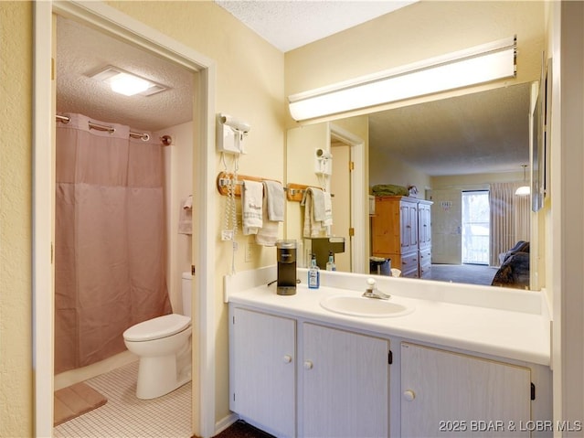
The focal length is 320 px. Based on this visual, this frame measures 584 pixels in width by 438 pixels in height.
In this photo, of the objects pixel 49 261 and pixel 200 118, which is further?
pixel 200 118

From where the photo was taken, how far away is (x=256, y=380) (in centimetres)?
169

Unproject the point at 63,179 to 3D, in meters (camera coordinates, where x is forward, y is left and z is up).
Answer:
(2.41, 1.73, 0.30)

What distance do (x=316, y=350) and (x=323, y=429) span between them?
1.16 ft

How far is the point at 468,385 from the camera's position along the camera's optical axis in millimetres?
1126

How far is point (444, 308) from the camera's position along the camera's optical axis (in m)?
1.53

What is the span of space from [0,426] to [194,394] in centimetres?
86

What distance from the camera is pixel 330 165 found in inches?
84.0

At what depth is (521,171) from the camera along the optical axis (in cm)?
152

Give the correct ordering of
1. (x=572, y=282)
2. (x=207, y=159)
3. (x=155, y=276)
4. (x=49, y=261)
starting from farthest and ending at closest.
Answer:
(x=155, y=276)
(x=207, y=159)
(x=49, y=261)
(x=572, y=282)

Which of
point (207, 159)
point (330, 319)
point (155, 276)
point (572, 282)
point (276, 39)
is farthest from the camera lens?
point (155, 276)

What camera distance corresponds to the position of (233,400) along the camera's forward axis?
1789 millimetres

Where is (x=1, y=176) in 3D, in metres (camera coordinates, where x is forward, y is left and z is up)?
(1.02, 0.93, 0.14)

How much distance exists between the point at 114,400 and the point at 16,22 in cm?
219

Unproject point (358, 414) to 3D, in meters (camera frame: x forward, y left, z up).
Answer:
(1.36, -0.28, -0.83)

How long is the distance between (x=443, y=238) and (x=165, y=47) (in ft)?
5.67

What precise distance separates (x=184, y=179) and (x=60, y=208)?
104 cm

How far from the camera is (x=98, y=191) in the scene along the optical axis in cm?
262

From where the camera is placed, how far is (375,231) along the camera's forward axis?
77.4 inches

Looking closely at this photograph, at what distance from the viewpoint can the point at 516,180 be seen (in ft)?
5.07

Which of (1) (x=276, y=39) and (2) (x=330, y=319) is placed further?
(1) (x=276, y=39)

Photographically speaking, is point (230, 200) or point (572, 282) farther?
point (230, 200)

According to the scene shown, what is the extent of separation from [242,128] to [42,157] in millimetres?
964
